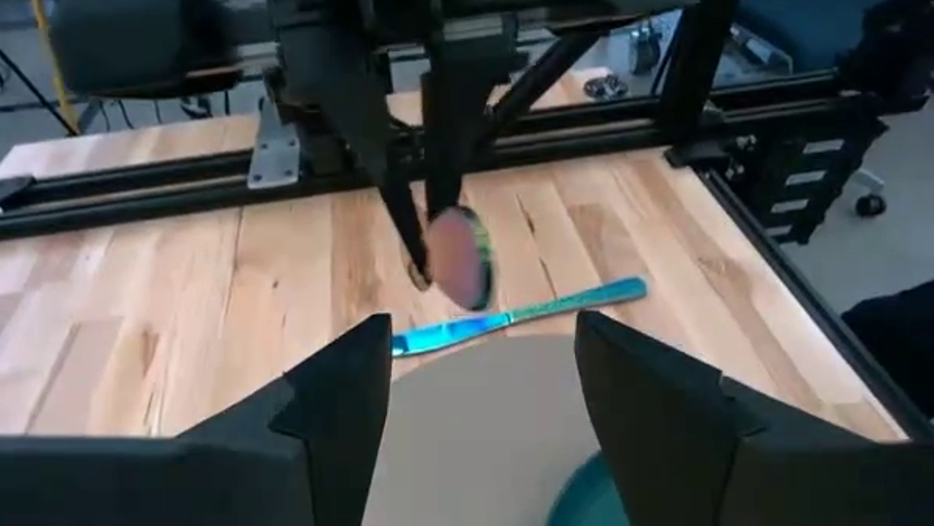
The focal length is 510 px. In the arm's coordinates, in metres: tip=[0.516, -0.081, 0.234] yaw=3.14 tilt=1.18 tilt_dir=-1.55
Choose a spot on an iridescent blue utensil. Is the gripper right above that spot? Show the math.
Iridescent blue utensil: pixel (431, 338)
Spot straight below the gripper: (487, 338)
Gap right in the picture: about -0.033 m
Gap up in the picture: about 0.172 m
Picture right, in the arm's axes = (cos(yaw), sin(yaw)) = (cos(3.14), sin(3.14)) = (-1.000, 0.002)
Picture up, in the arm's axes = (-sin(yaw), cos(yaw)) = (-0.002, -1.000)
Move = gap right * picture right + gap up * picture up = -0.033 * (-1.000, 0.002) + 0.172 * (-0.002, -1.000) = (0.033, -0.172) m
Goal = tip + move = (0.516, -0.081) + (0.033, -0.172) = (0.549, -0.253) m
Length of the move = sqrt(0.033^2 + (-0.172)^2) = 0.175 m
Lined up (within 0.02 m)? 0.175 >= 0.02, so no
